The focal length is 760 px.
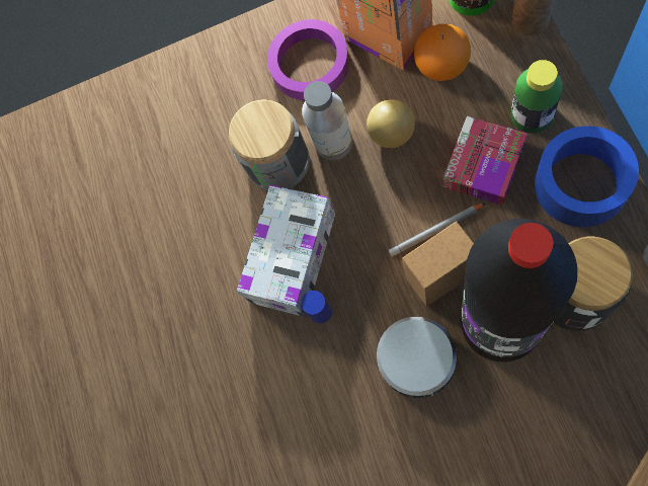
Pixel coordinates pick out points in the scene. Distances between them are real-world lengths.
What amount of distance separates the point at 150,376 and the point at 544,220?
491 mm

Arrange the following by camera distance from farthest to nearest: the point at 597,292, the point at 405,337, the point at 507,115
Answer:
1. the point at 507,115
2. the point at 405,337
3. the point at 597,292

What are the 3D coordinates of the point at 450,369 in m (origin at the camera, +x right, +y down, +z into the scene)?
(0.133, 0.133, 0.807)

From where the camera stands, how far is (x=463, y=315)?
0.776 m

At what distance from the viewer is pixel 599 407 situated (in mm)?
808

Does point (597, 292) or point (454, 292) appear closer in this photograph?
point (597, 292)

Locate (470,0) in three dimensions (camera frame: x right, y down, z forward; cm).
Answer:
(17.8, -29.4, 93.0)

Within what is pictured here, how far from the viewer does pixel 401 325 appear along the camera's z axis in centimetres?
82.8

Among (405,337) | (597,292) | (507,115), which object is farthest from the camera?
(507,115)

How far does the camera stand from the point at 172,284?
3.016 ft

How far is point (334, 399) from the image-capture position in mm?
851

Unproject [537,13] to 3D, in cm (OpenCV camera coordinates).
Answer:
(24.8, -26.7, 89.5)

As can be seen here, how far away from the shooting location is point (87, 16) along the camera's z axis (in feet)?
6.622

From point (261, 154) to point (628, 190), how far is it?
39.5 cm

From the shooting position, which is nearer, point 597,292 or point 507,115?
point 597,292

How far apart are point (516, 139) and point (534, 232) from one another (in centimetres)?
34.7

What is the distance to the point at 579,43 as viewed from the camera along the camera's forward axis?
70.12 inches

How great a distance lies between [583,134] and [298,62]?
364 mm

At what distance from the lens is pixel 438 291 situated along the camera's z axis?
0.830 m

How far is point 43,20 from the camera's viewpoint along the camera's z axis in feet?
6.685

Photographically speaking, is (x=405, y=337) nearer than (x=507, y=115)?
Yes

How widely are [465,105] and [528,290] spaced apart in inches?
15.61

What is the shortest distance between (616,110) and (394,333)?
3.721 feet
